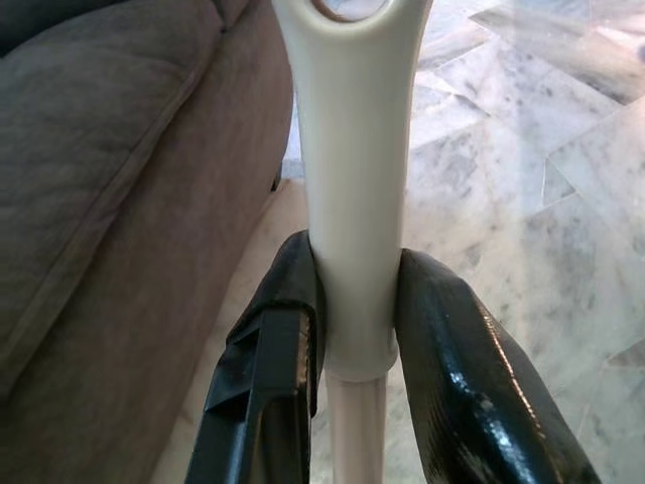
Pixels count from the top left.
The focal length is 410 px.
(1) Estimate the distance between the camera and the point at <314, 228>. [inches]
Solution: Roughly 3.2 in.
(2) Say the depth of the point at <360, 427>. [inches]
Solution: Roughly 4.8 in.
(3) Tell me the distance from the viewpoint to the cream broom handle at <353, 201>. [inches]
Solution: Roughly 3.0 in.
